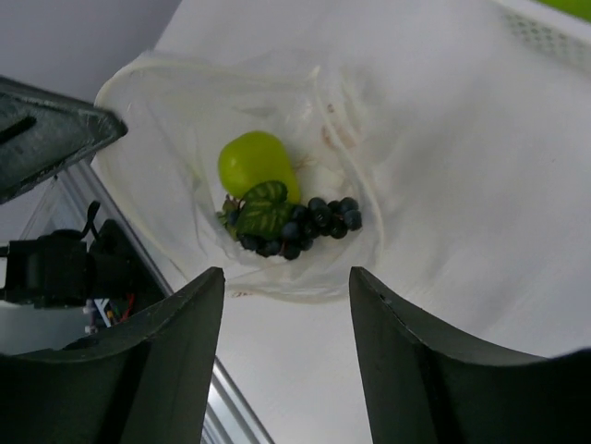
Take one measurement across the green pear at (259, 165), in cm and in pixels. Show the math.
Actual span ≈ 7.5 cm
Endpoints: (218, 162), (293, 168)
Span in pixels = √((293 − 218)² + (168 − 162)²) = 75 px
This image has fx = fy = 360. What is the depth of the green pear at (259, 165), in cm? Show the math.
Depth = focal length × actual span ÷ span in pixels = 360 × 7.5 ÷ 75 = 36.0 cm
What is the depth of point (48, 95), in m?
0.157
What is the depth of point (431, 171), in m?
0.322
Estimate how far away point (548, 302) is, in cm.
26.5
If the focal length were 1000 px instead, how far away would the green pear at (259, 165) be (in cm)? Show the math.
Depth = focal length × actual span ÷ span in pixels = 1000 × 7.5 ÷ 75 = 100.0 cm
